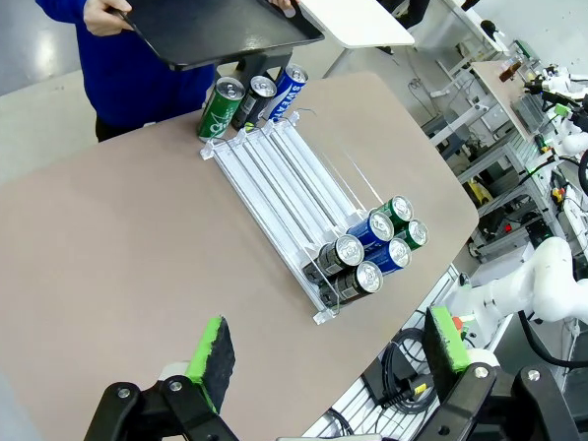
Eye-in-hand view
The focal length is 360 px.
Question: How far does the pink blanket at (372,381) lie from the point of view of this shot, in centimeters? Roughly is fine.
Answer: The camera can't see the pink blanket from here.

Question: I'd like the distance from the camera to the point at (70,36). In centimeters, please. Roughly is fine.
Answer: 158 centimetres

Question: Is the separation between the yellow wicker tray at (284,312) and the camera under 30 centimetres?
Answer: I don't see a yellow wicker tray.

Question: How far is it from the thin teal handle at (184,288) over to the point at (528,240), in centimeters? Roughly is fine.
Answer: This image doesn't seem to have a thin teal handle in it.

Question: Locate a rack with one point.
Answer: (282,171)

